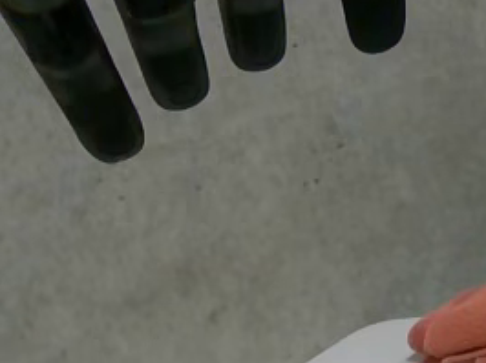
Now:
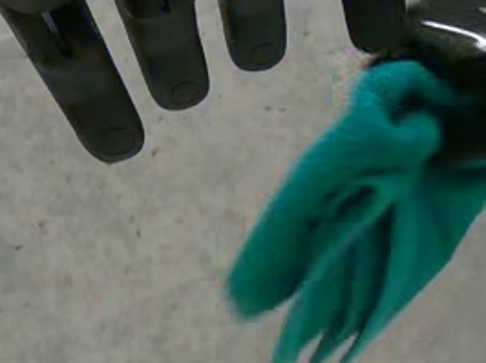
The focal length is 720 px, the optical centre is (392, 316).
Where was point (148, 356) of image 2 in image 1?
[67, 227]
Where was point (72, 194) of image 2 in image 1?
out of view
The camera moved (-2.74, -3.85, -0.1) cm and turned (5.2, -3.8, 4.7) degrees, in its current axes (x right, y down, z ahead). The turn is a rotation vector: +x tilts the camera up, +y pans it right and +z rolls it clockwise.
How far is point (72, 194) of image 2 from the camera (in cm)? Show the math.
Match in image 1: out of view, so can't triangulate
Depth by eye ≈ 69.0 cm
